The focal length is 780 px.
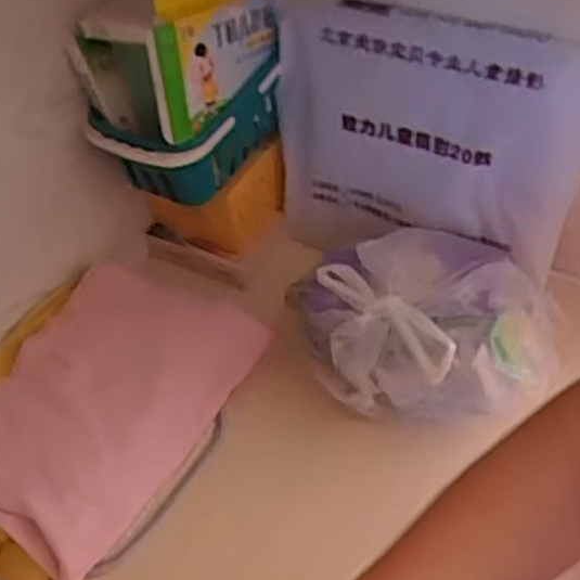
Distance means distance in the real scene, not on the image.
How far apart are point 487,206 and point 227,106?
25.1cm

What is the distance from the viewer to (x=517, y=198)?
0.704 metres

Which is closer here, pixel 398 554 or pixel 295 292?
pixel 398 554

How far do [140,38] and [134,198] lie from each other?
0.677 feet

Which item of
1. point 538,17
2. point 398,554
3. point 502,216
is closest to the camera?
point 398,554

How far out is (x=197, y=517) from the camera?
2.187 feet

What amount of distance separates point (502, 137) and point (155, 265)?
15.91 inches

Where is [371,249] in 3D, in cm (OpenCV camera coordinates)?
(7.2, -3.3, 68.8)

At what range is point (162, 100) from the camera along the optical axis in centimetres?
67.2

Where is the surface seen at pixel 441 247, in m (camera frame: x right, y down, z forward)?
(0.141, -0.037, 0.720)

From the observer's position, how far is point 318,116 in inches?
30.05

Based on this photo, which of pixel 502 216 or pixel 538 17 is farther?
pixel 502 216

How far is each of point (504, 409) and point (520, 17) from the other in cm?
31.5

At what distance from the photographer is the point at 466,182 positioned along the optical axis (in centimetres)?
70.8

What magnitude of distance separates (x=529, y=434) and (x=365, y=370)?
260 mm

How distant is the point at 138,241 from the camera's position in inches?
34.57

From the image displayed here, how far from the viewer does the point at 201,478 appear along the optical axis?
68.6cm

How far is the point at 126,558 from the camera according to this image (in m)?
0.638

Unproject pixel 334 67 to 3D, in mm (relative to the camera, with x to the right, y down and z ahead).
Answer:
(41, -196, 729)

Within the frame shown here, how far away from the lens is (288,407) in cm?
72.2

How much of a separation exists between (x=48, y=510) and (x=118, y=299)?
208mm

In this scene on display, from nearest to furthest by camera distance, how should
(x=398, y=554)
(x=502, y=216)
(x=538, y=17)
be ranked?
(x=398, y=554), (x=538, y=17), (x=502, y=216)
